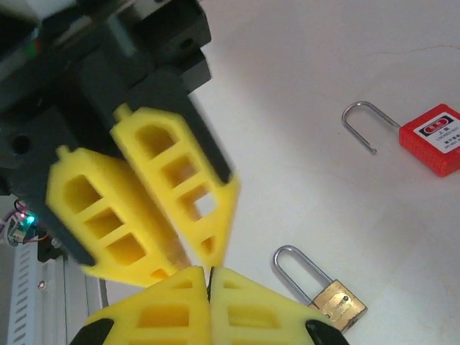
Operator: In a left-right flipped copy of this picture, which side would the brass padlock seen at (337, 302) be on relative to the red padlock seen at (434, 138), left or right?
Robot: Right
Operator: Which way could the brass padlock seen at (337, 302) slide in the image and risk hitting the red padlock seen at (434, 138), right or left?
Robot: Right
